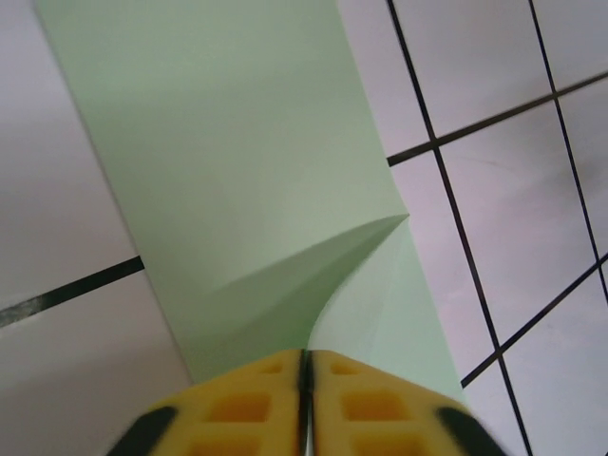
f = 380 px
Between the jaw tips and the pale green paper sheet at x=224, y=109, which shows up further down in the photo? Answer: the jaw tips
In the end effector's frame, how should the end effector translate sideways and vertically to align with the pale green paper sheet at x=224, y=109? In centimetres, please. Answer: 2.6 centimetres left / 5.4 centimetres up
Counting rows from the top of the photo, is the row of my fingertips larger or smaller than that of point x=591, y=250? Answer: larger
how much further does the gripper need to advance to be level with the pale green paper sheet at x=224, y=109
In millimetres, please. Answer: ~53 millimetres
